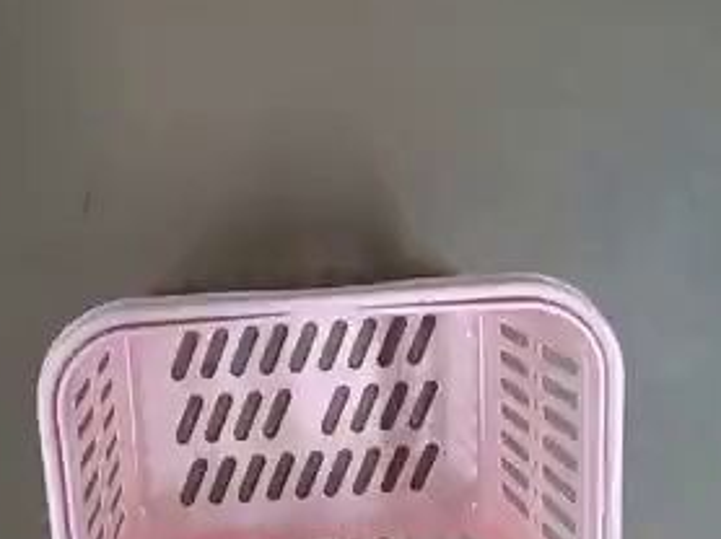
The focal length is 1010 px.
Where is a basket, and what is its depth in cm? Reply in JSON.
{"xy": [315, 491], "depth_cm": 62.7}
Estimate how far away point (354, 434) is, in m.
0.621
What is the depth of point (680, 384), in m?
0.615
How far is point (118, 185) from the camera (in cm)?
59.4
